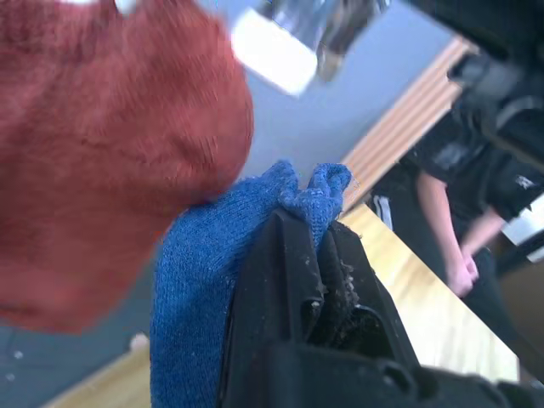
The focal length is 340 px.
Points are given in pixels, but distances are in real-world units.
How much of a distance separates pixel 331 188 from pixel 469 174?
1.014 m

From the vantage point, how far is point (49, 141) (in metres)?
0.089

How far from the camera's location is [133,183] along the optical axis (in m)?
0.093

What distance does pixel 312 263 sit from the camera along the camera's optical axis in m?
0.068

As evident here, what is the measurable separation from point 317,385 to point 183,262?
0.060 meters

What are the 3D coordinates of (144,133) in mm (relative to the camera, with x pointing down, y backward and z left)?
(-18, -86, 33)

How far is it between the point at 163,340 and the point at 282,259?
0.139 feet

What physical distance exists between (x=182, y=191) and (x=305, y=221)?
3.7cm

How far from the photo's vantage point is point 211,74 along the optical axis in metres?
0.079

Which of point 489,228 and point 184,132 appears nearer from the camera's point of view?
point 184,132

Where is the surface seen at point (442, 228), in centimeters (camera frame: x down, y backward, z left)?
(7.1, -92.8, -47.7)

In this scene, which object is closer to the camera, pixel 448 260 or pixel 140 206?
pixel 140 206

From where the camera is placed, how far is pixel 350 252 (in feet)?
0.254

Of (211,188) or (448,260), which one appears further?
(448,260)

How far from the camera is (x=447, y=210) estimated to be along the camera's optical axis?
3.075ft

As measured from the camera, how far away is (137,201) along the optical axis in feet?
0.326

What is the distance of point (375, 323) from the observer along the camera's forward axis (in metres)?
0.062

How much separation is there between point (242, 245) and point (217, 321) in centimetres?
2.2

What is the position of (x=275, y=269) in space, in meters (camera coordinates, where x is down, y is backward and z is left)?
(0.013, -0.067, -0.001)

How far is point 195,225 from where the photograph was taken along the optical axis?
0.327ft
